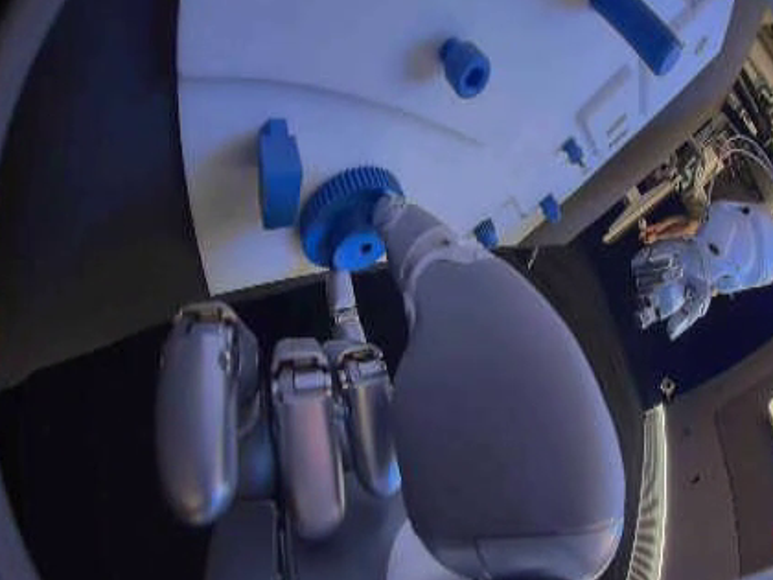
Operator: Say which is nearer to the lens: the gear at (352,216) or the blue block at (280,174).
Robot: The blue block
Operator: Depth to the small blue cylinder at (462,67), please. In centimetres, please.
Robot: About 5.6 cm
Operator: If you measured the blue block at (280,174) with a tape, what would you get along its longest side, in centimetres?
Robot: About 3.0 cm
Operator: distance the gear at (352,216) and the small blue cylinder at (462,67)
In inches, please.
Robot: About 3.1 in
